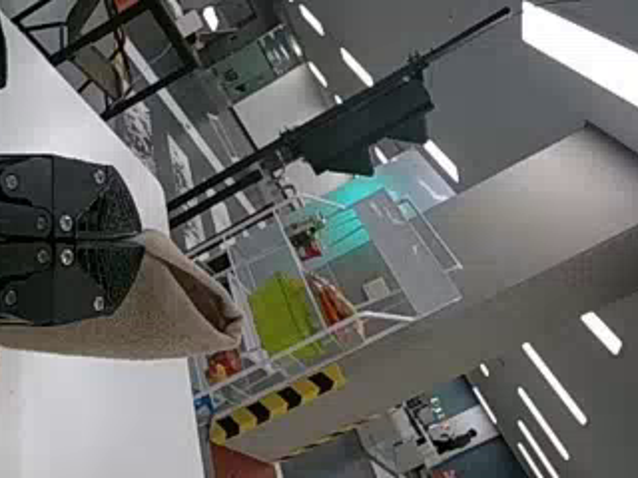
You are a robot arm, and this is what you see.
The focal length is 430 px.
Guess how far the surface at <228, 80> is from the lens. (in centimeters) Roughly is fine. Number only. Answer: 942
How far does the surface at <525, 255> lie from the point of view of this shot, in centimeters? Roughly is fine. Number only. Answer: 228
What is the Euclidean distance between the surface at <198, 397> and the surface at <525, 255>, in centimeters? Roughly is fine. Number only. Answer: 172
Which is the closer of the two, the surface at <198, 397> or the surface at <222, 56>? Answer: surface at <198, 397>
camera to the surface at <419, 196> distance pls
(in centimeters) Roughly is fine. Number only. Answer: 281
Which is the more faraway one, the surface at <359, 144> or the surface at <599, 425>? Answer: surface at <599, 425>
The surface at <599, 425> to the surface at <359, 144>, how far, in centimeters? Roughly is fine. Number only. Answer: 476
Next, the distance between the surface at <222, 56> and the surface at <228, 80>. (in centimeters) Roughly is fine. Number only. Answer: 51
